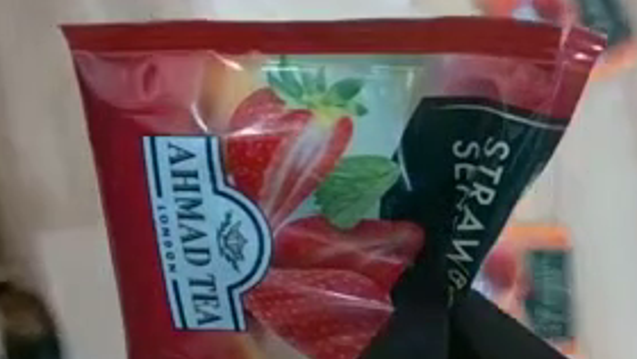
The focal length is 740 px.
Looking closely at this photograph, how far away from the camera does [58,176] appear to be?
27.8 centimetres

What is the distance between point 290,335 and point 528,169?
0.044 meters

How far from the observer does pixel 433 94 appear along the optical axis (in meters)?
0.096

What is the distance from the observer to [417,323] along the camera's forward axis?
0.298 ft

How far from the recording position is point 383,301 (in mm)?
108

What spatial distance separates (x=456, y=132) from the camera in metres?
0.097

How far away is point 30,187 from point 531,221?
216 mm

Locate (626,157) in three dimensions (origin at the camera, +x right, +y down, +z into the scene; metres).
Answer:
(0.157, -0.011, 0.366)

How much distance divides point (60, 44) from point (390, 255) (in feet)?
0.703

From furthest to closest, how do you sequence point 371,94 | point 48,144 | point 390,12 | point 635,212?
point 635,212 → point 390,12 → point 48,144 → point 371,94

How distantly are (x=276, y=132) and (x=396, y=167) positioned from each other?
0.017 m

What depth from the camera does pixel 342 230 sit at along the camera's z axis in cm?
10.6

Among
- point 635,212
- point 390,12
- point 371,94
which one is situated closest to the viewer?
point 371,94

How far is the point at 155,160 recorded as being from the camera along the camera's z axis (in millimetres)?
109

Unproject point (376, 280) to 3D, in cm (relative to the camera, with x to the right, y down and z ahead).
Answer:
(0.9, 1.5, 10.7)

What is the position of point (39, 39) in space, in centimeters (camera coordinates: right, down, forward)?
(-10.1, -5.1, 28.0)

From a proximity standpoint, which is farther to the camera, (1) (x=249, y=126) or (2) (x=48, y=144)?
(2) (x=48, y=144)

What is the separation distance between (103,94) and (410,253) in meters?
0.049

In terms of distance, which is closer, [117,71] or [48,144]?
[117,71]

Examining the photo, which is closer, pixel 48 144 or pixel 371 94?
pixel 371 94

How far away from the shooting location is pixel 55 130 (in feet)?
0.917

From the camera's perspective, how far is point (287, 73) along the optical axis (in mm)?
100
